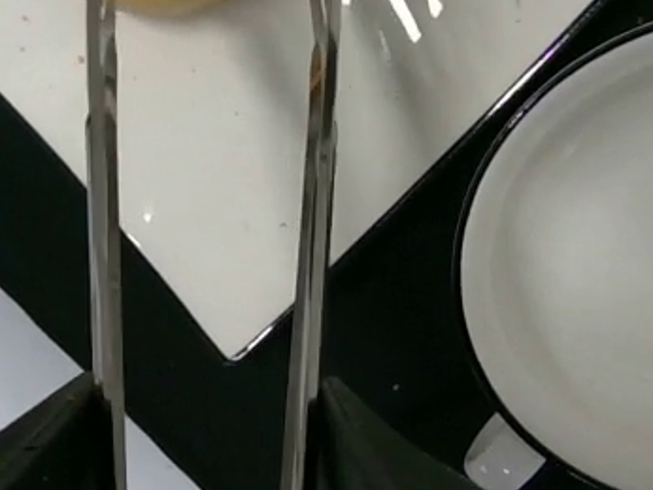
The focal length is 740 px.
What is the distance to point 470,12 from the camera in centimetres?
20.6

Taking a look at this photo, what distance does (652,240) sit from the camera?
197 mm

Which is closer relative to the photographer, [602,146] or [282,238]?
[602,146]

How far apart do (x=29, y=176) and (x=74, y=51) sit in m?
0.051

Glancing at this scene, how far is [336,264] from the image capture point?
0.741 feet

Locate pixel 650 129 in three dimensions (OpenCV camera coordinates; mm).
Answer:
(76, -27, 186)

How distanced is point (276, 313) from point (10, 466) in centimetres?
14.5

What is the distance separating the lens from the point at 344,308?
0.232 m

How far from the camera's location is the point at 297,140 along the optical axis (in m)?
0.226

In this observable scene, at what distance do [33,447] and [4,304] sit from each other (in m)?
0.217

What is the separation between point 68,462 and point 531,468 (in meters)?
0.115

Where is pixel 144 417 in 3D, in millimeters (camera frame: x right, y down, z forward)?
(-67, 64, 265)

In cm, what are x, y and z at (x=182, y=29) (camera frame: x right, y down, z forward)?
(-4.6, -6.8, 23.5)

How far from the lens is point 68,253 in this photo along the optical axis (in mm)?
267

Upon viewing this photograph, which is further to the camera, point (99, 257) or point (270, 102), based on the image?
point (99, 257)

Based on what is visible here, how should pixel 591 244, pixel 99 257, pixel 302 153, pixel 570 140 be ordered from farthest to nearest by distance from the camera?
pixel 99 257
pixel 302 153
pixel 591 244
pixel 570 140

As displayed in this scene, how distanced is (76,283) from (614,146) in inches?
7.22

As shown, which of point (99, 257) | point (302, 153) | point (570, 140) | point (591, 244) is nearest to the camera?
point (570, 140)

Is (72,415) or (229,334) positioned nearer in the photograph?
(72,415)

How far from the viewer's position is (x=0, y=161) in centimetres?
27.2

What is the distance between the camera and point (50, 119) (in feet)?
0.838

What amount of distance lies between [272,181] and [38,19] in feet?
0.343

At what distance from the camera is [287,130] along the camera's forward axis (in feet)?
0.743
